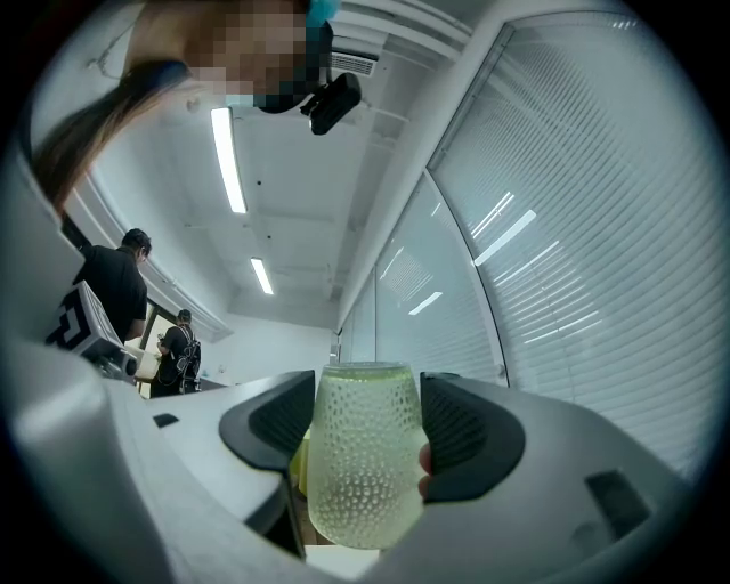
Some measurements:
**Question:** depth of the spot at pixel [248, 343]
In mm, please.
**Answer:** 3377 mm.

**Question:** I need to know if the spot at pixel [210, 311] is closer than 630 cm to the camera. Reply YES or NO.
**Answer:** YES.

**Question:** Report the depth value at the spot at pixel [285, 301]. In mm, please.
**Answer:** 4100 mm.

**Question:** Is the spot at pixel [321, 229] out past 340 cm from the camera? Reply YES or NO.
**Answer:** NO.

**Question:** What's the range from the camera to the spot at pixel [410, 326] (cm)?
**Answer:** 93.0 cm.

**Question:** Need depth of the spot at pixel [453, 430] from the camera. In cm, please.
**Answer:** 6.2 cm.

